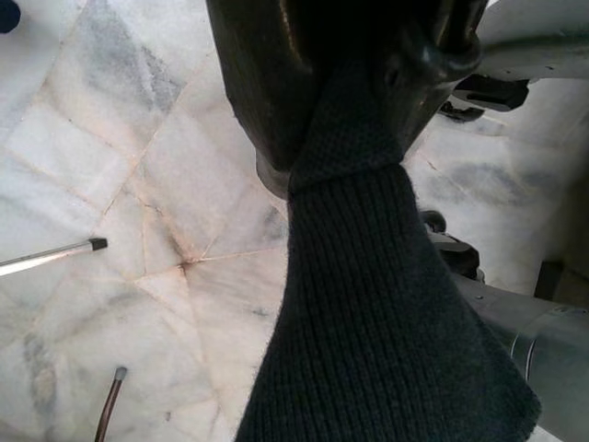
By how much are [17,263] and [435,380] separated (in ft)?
2.819

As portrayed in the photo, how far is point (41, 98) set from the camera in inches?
29.57

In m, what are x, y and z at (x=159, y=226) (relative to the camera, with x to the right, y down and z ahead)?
(-0.301, 0.002, 0.812)

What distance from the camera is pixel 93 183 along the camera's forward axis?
0.794 metres

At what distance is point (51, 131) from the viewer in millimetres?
768

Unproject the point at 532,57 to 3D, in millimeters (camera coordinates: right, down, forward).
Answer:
(189, -134, 291)

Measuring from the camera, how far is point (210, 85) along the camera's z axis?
72.8 cm

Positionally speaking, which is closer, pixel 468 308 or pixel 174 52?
pixel 468 308

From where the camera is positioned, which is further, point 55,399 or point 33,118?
point 55,399

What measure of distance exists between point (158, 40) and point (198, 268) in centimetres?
47.6

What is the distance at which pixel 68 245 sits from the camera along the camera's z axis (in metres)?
0.833

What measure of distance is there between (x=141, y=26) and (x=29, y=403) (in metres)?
0.987

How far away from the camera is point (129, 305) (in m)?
0.872

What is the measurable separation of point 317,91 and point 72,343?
1067mm

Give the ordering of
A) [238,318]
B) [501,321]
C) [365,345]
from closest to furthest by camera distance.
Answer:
1. [365,345]
2. [501,321]
3. [238,318]

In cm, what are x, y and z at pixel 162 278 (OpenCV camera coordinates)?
(-30.8, 12.1, 84.7)

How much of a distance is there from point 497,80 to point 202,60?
21.81 inches

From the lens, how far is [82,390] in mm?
951

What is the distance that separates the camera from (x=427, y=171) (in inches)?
28.94

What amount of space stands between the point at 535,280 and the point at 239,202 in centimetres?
67.5

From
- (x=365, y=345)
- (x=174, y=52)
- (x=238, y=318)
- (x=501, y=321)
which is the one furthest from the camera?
(x=238, y=318)

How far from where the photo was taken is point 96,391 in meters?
0.951
